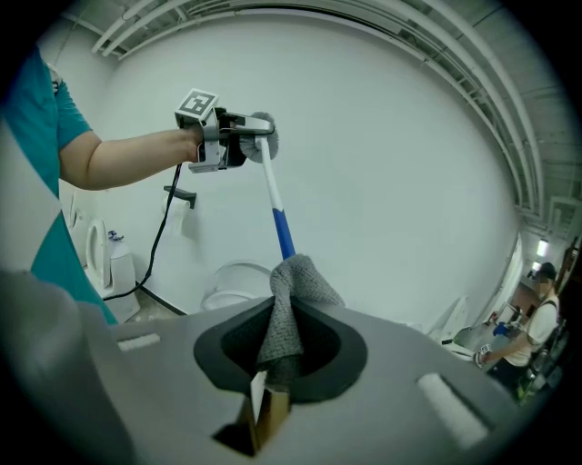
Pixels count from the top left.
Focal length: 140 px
Query: From this vantage point, how far off is the point at x=290, y=156? A rough figure will do.
Result: It's 60 centimeters away.
Query: From this vantage point, how far off is the point at x=366, y=228? A rough figure will do.
Result: It's 66 centimeters away.
Query: From this vantage point, how far off is the point at x=283, y=167? A rough figure will do.
Result: It's 61 centimeters away.
